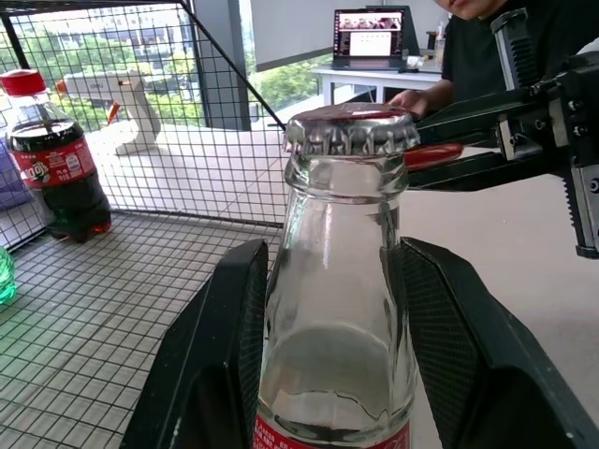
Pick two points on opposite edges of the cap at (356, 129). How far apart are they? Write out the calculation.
Real size ≈ 3.1 cm
Opposite edges: (286, 129), (416, 129)
Size in pixels = 416 − 286 = 130 px
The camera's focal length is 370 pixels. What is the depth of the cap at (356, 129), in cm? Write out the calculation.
Distance = focal length × real size / size in pixels = 370 × 3.1 / 130 = 8.8 cm
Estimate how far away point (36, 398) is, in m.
0.212
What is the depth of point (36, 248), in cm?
34.6
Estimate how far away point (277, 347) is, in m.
0.103
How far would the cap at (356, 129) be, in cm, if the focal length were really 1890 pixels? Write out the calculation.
Distance = focal length × real size / size in pixels = 1890 × 3.1 / 130 = 45.1 cm
